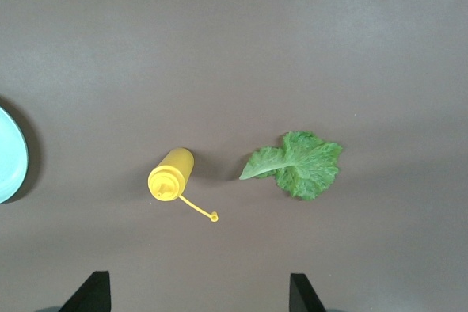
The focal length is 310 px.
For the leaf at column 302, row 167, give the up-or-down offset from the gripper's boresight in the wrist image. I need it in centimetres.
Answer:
up by 2 cm
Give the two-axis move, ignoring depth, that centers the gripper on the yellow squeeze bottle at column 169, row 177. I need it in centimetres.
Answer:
left by 5 cm; up by 2 cm
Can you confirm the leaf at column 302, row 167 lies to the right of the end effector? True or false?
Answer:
true
